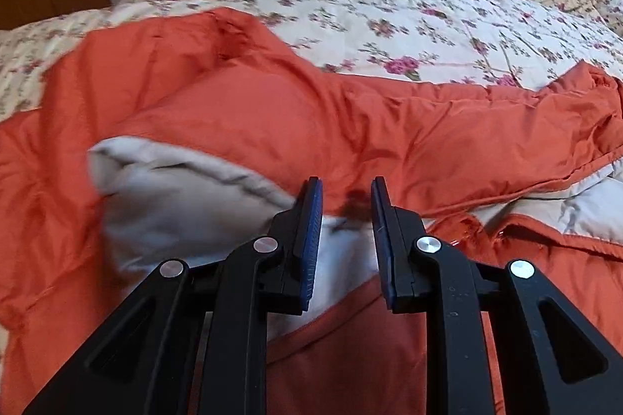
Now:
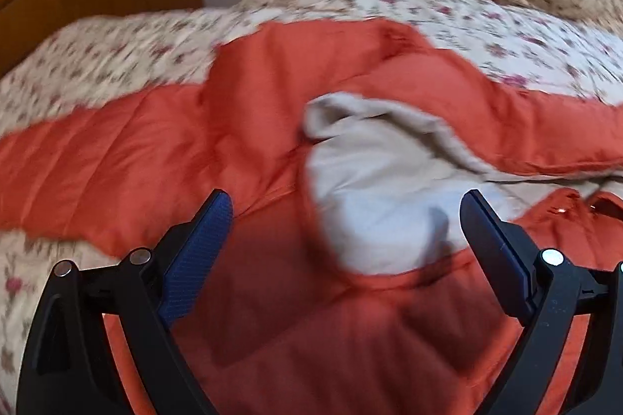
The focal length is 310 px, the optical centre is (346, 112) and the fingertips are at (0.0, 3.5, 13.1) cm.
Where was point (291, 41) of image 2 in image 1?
[103, 54]
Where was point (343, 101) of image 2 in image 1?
[127, 149]
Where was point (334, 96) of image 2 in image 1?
[114, 144]
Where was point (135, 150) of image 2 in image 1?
out of view
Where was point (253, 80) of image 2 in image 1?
[64, 111]
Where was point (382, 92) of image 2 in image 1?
[175, 134]
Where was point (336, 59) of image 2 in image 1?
[153, 72]
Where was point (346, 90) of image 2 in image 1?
[129, 134]
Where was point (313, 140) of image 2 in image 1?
[103, 195]
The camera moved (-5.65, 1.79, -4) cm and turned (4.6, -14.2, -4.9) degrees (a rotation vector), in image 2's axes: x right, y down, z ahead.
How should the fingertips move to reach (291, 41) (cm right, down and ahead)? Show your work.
In image 1: (103, 54)
Lens distortion: too large to triangulate
Depth ~ 19.7 cm
Right of the camera = (x - centre x) * depth / focal length = (291 - 346) * 19.7 / 310 = -3.5 cm
Down from the camera = (y - centre y) * depth / focal length = (41 - 112) * 19.7 / 310 = -4.5 cm
From the fingertips = (right, down, depth) - fingertips = (-3.5, -4.5, 19.7) - (0.0, 3.5, 13.1) = (-3.5, -8.0, 6.6) cm
If I closed now, would that point be between the fingertips? no
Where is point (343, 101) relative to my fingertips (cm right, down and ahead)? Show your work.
In image 1: (127, 149)
Lens distortion: too large to triangulate
Depth ~ 14.4 cm
Right of the camera = (x - centre x) * depth / focal length = (343 - 346) * 14.4 / 310 = -0.1 cm
Down from the camera = (y - centre y) * depth / focal length = (101 - 112) * 14.4 / 310 = -0.5 cm
From the fingertips = (right, down, depth) - fingertips = (-0.1, -0.5, 14.4) - (0.0, 3.5, 13.1) = (-0.1, -4.0, 1.3) cm
If I closed now, would that point be between the fingertips? no
